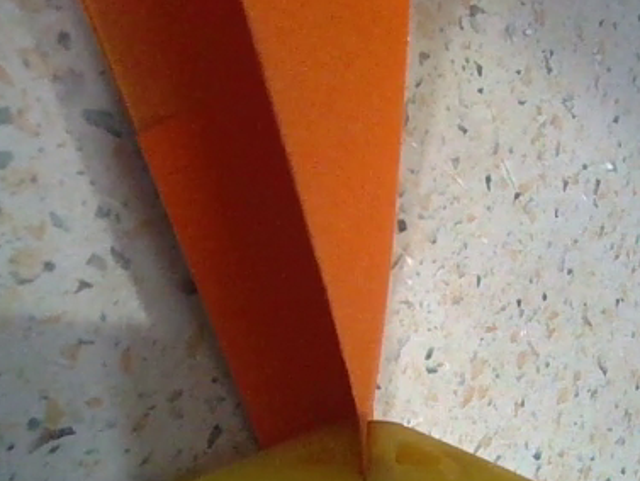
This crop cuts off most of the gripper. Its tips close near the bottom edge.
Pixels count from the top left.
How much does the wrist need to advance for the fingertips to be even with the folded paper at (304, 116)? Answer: 0.006 m
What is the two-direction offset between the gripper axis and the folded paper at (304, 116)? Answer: left: 0.007 m, up: 0.048 m
